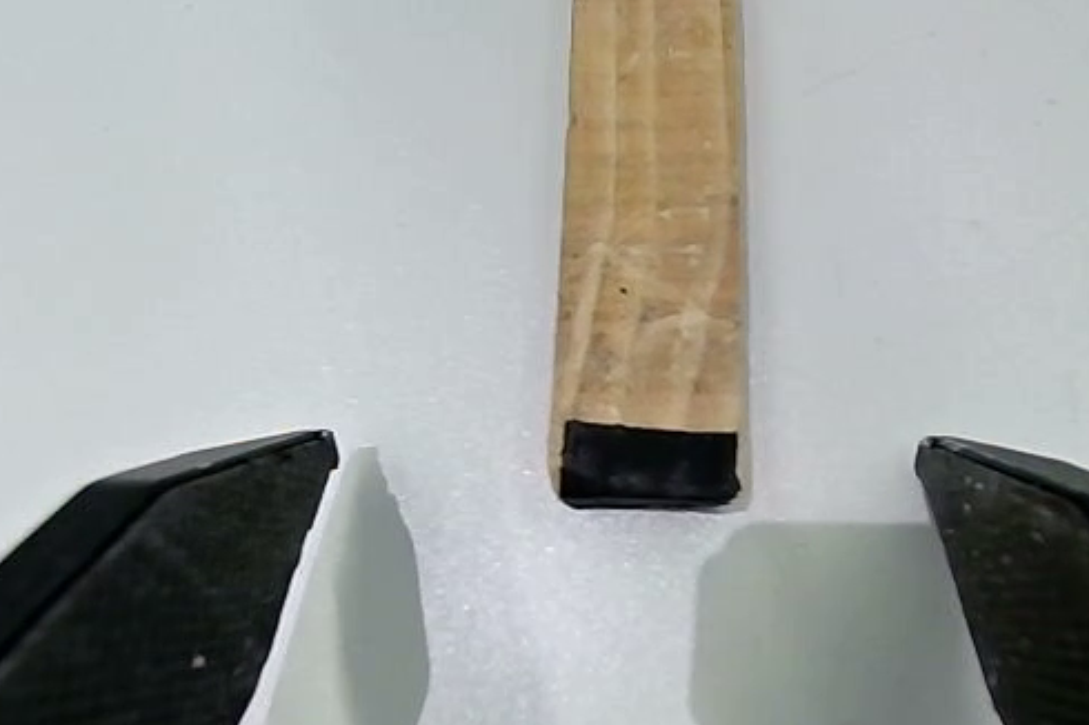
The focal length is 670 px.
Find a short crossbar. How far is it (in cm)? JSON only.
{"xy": [647, 187], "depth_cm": 11.1}
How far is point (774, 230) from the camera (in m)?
0.121
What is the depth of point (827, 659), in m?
0.100
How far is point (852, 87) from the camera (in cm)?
12.8
